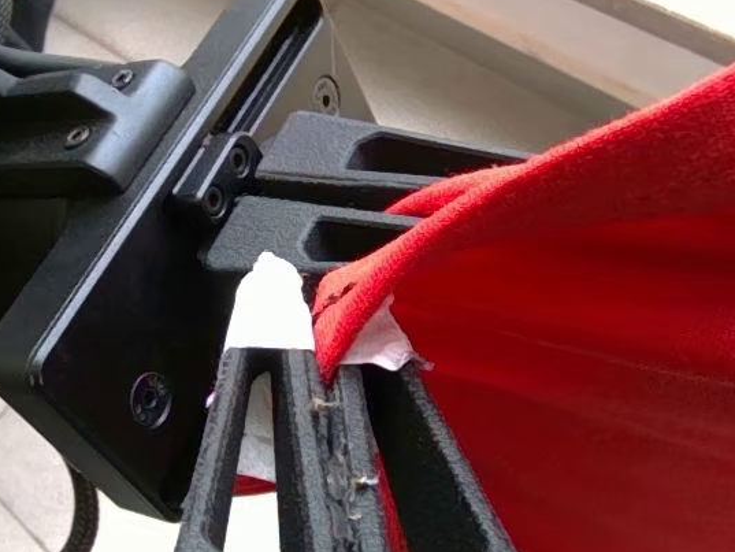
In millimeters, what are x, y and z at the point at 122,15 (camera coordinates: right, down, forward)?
(-402, -425, 1428)

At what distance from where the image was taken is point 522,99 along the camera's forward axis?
1.20 m

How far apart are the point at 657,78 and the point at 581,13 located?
10.8cm

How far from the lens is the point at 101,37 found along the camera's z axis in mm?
1420

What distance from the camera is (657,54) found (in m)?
0.96

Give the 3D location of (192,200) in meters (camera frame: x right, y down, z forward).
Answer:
(-0.033, -0.014, 0.163)

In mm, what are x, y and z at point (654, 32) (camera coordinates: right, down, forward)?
(273, -235, 922)

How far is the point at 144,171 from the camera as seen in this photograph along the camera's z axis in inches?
6.55

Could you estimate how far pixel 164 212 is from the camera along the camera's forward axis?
16.3 cm

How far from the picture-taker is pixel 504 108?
3.949 ft

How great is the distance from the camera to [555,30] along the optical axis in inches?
41.53

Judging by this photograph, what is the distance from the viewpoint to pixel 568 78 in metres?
1.12

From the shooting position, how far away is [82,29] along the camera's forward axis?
56.53 inches
